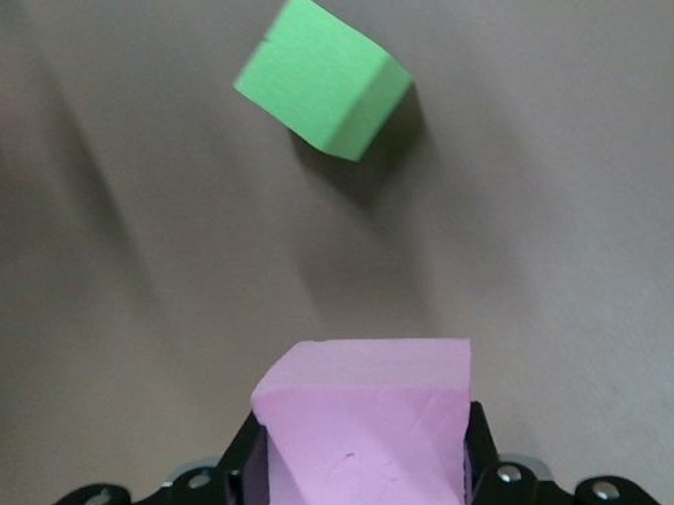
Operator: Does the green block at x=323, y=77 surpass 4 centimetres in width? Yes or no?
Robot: yes
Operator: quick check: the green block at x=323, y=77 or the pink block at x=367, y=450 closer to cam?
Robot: the pink block
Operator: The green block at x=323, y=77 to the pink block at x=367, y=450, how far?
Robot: 18.7 centimetres
